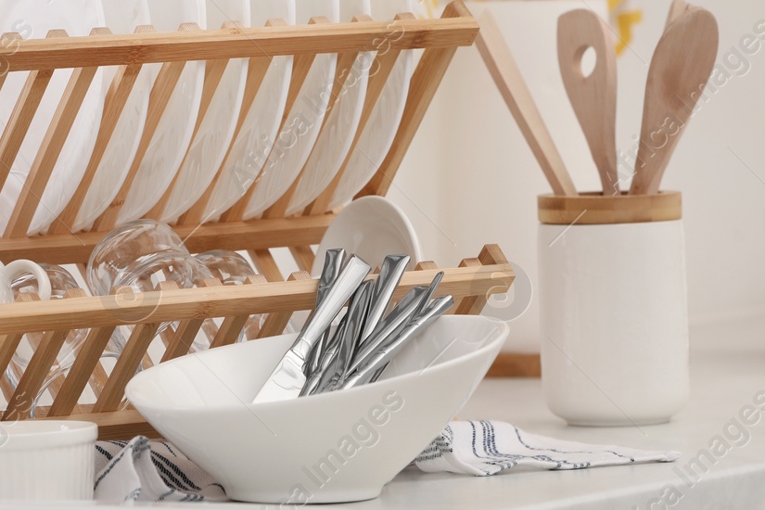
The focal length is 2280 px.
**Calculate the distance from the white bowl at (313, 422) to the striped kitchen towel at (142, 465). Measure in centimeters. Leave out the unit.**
11.3

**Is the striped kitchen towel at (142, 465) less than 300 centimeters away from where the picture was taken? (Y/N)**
Y

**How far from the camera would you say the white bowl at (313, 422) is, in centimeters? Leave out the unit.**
119.8

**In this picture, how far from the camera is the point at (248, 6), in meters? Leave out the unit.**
1.359

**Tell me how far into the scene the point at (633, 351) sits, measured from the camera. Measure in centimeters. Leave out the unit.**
143.2

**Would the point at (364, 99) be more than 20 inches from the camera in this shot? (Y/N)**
Y

